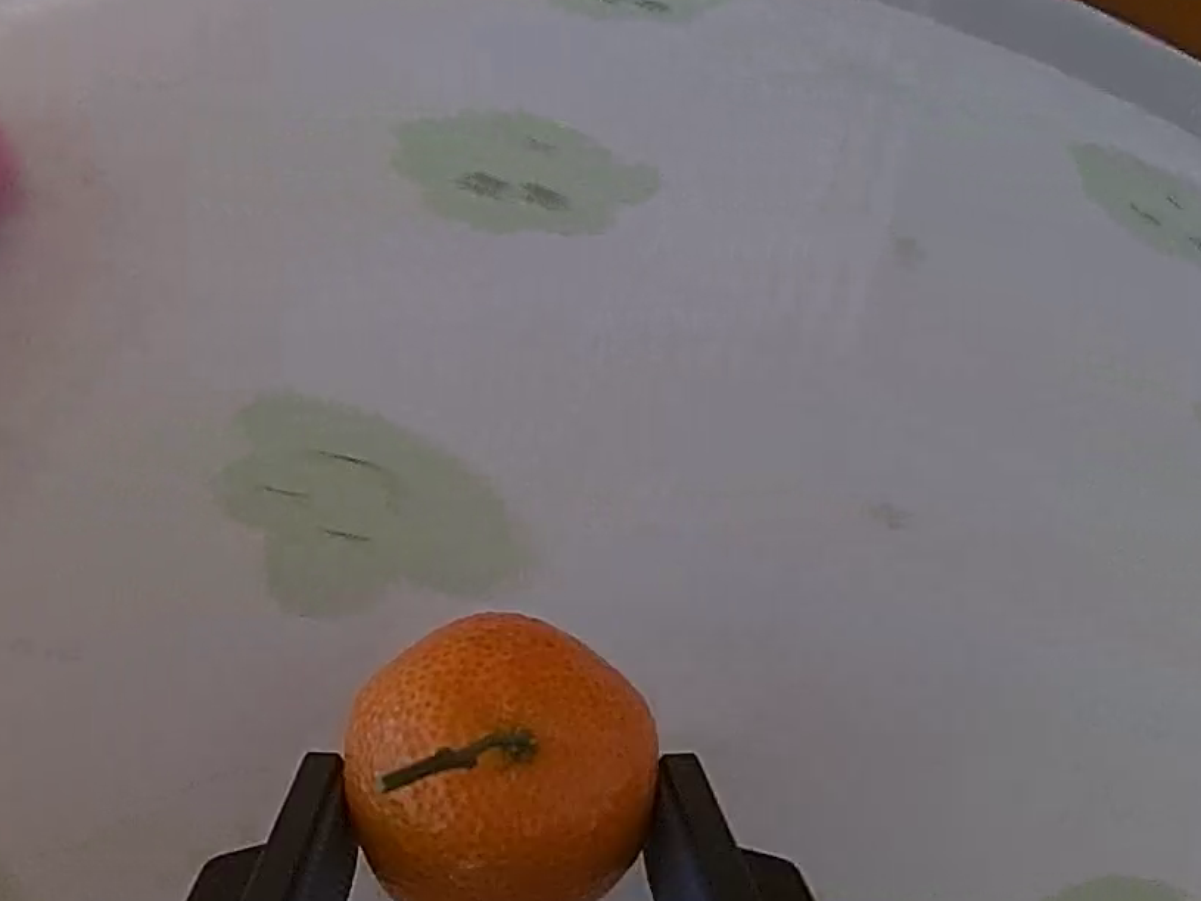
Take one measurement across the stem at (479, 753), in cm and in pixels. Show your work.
True size: about 1.8 cm
Opposite edges: (382, 776), (535, 740)
Apparent size = sqrt((535 - 382)^2 + (776 - 740)^2) = 157 px
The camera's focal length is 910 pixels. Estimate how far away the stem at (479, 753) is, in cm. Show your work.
Distance = focal length * true size / apparent size = 910 * 1.8 / 157 = 10.4 cm
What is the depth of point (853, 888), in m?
0.14
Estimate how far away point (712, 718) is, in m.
0.15
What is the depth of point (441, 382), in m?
0.19
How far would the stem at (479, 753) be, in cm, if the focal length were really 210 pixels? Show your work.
Distance = focal length * true size / apparent size = 210 * 1.8 / 157 = 2.4 cm
